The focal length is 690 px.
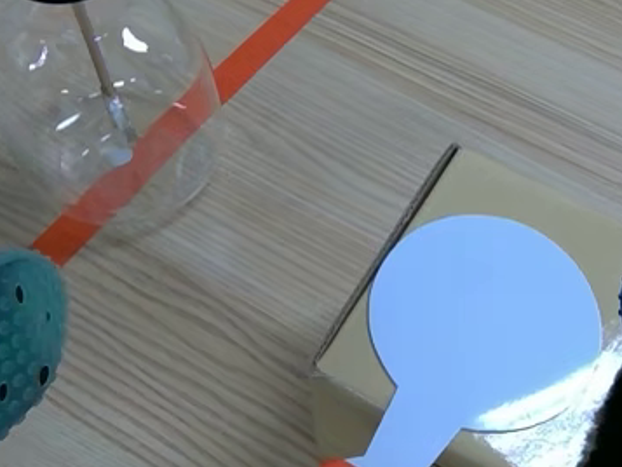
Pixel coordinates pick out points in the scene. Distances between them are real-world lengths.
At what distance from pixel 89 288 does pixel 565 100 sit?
27.1 cm

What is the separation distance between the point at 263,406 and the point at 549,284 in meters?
0.142

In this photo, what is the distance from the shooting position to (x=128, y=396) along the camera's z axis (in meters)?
0.296

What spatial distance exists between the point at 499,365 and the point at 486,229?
0.150ft

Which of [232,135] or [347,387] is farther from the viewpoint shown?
[232,135]

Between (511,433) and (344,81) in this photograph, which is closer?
(511,433)

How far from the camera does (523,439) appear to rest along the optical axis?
17.7 cm

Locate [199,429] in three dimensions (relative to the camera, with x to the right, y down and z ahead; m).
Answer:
(-0.045, 0.081, 0.287)

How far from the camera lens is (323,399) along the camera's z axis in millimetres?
201

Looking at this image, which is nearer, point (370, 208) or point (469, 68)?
point (370, 208)

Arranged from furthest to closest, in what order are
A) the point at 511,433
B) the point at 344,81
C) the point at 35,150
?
the point at 344,81, the point at 35,150, the point at 511,433

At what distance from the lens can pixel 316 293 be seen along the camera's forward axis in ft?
1.044

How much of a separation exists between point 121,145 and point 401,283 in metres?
0.141

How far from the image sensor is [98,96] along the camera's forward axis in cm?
27.4

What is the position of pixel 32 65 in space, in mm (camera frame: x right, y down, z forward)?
(-104, -63, 276)

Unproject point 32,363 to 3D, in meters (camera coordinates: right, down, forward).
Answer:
(-0.041, 0.020, 0.108)

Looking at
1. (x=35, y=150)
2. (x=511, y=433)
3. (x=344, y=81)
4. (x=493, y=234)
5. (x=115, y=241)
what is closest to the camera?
(x=511, y=433)

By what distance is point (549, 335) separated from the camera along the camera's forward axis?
19.1cm

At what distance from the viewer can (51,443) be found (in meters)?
0.286

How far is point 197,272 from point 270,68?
0.438ft

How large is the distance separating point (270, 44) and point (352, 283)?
0.163 meters

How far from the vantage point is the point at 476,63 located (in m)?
0.395

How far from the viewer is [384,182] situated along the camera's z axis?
350 mm
